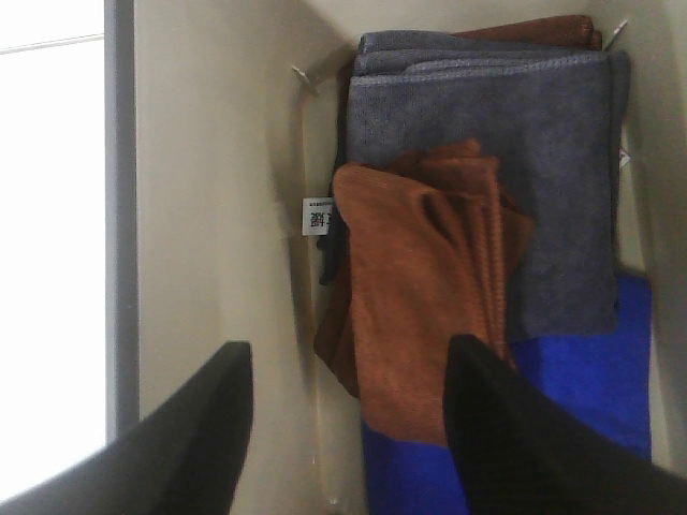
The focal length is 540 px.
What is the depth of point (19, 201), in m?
0.43
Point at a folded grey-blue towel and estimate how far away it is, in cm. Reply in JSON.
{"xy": [537, 138], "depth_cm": 31.5}
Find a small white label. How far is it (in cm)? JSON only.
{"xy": [315, 218], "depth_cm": 36.4}
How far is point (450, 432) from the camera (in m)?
0.12
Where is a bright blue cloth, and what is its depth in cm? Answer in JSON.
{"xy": [580, 396], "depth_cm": 30.8}
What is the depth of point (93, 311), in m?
0.41
